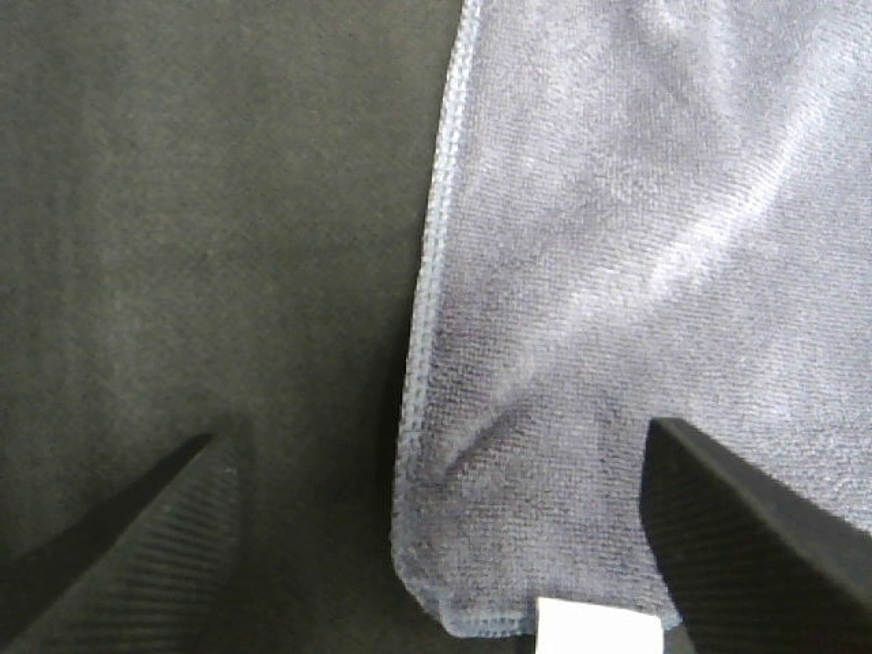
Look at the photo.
[INFO] wrist-cam TCP alignment to the white tag at x=598, y=626: Right 3.7 centimetres; down 4.8 centimetres.
